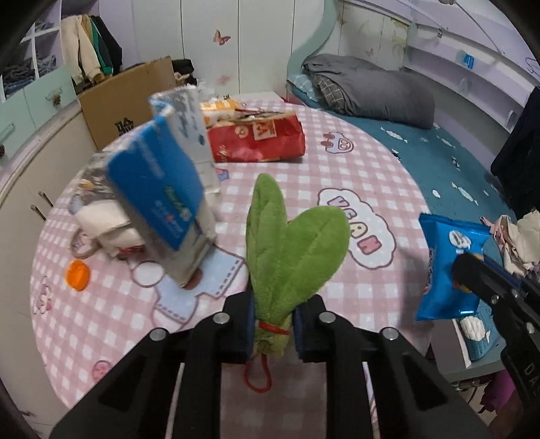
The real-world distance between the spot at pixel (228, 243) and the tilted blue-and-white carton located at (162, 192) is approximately 9 cm.
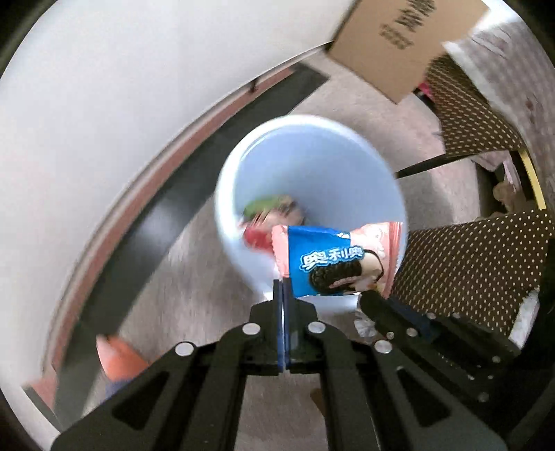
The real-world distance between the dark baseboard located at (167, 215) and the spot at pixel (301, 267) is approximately 41 cm.
